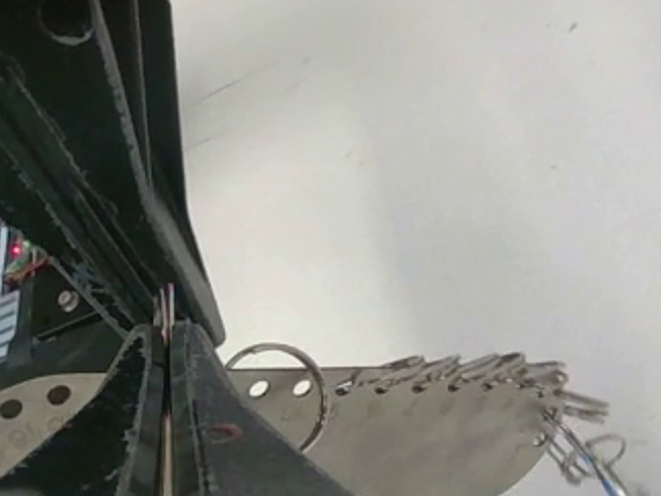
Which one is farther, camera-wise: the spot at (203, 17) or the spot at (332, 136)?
the spot at (203, 17)
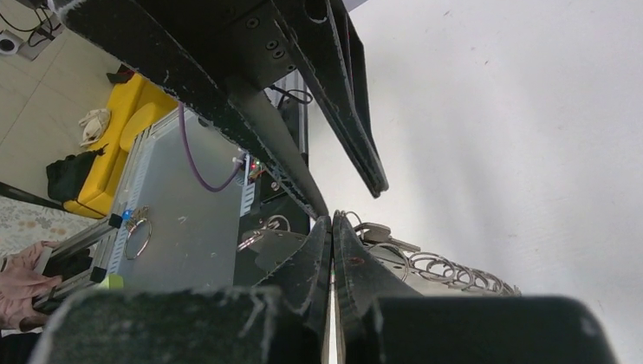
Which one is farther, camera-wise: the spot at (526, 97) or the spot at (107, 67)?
the spot at (107, 67)
